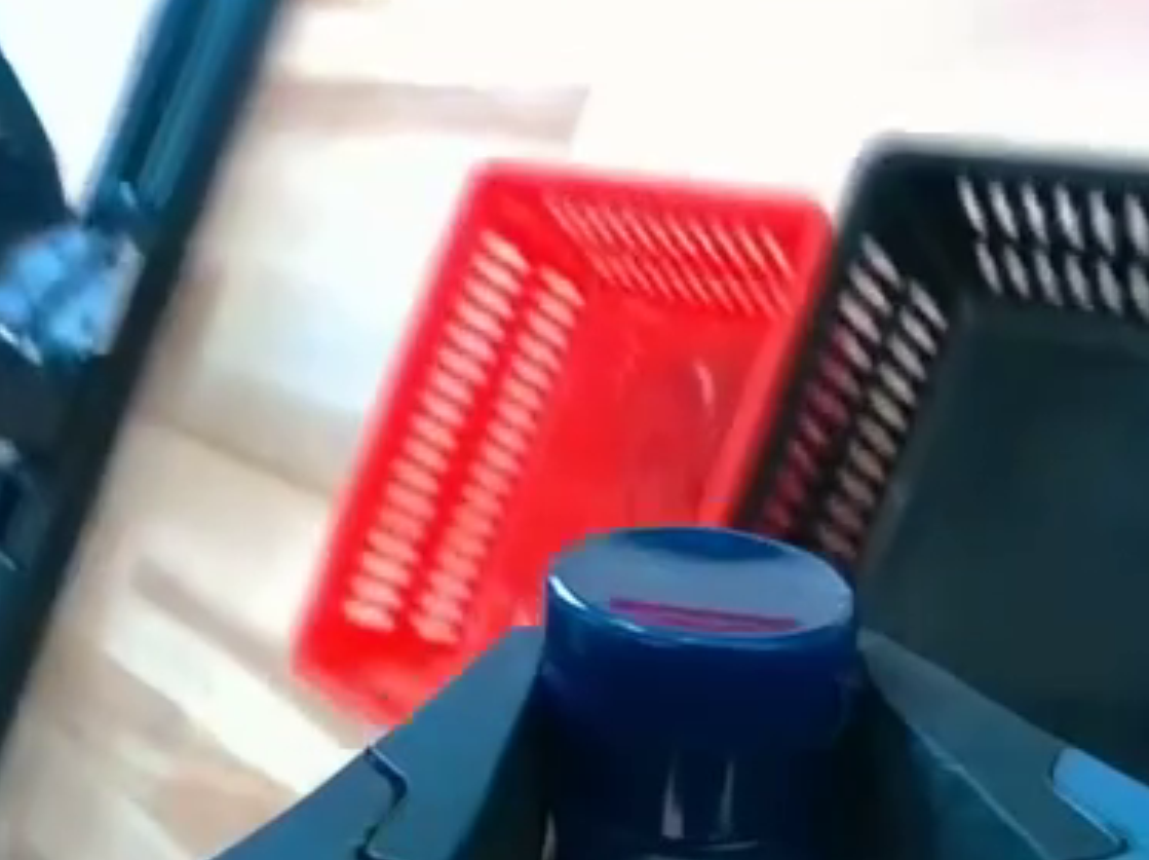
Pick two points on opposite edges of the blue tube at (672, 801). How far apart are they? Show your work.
Actual size ≈ 2.4 cm
Edges: (555, 795), (828, 811)
Size in pixels = √((828 - 555)² + (811 - 795)²) = 273 px
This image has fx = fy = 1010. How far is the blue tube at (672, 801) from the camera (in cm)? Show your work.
Depth = focal length × actual size / size in pixels = 1010 × 2.4 / 273 = 8.9 cm
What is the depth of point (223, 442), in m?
0.413
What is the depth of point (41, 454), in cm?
44.1
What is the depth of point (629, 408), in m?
0.302
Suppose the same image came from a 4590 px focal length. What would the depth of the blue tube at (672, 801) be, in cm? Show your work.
Depth = focal length × actual size / size in pixels = 4590 × 2.4 / 273 = 40.4 cm
